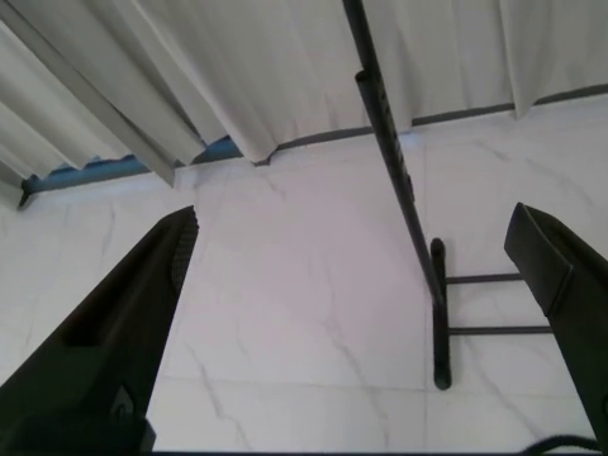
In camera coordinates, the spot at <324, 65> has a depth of 1362 mm.
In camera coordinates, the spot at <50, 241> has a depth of 1911 mm.
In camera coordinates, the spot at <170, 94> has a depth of 1561 mm.
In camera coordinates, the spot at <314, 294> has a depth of 1249 mm.
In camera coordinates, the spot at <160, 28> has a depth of 1203 mm.
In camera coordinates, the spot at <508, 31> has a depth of 1122 mm.
